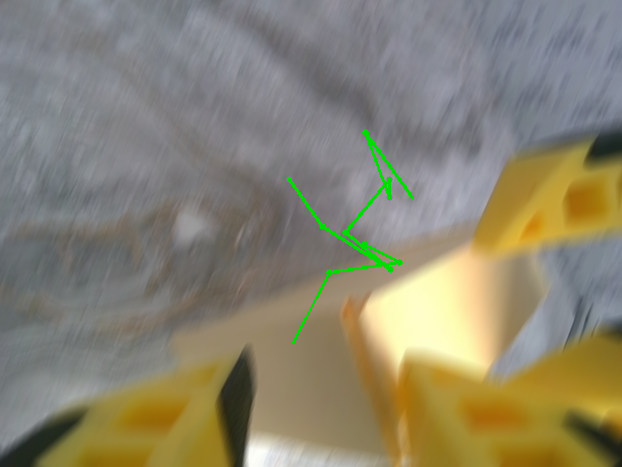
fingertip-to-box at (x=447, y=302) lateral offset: 39 mm to the right
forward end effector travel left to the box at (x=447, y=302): 29 mm
